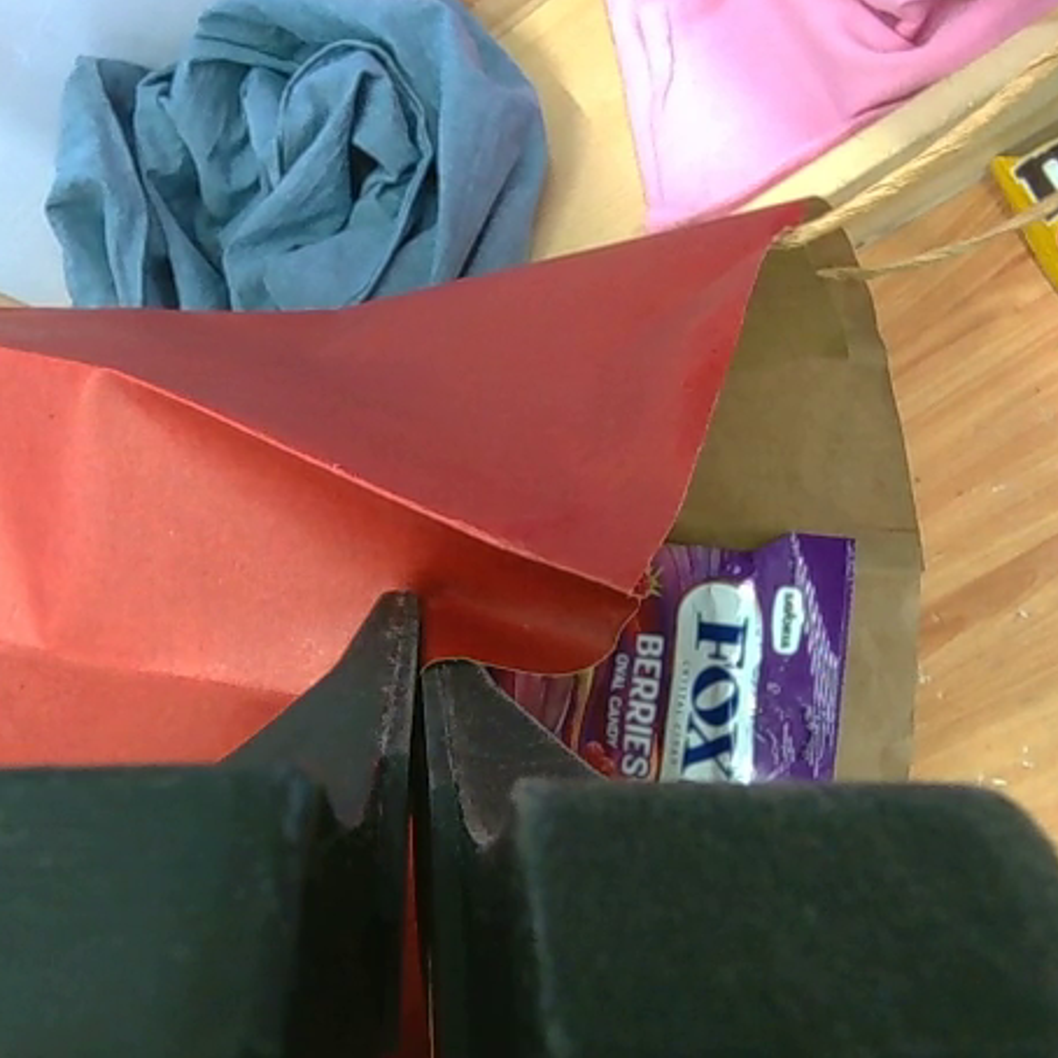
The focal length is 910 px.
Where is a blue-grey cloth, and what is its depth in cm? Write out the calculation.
Position in the image: (339, 150)
Opposite edges: (50, 195), (530, 85)
Size in pixels = sqrt((530 - 50)**2 + (195 - 85)**2) = 492 px
True size ~ 23.1 cm
Depth = focal length * true size / size in pixels = 910 * 23.1 / 492 = 42.7 cm
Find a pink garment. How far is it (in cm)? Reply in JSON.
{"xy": [763, 47], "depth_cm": 40.1}
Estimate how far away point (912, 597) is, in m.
0.325
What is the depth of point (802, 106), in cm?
38.2
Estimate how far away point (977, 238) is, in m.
0.341
